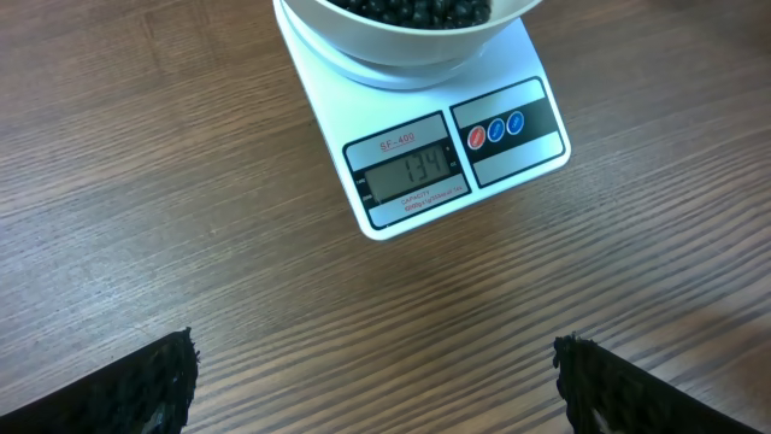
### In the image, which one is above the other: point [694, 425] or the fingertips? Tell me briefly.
The fingertips appear above point [694, 425] in the image.

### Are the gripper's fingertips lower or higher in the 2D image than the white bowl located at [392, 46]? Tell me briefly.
The gripper's fingertips are lower in the 2D image.

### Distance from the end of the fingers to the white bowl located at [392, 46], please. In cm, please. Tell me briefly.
Looks like 13.7 cm.

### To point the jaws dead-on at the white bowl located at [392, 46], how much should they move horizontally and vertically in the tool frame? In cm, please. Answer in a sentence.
It's 0.3 cm to the right and 6.4 cm up.

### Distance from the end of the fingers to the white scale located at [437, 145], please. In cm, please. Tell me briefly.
Looks like 17.2 cm.

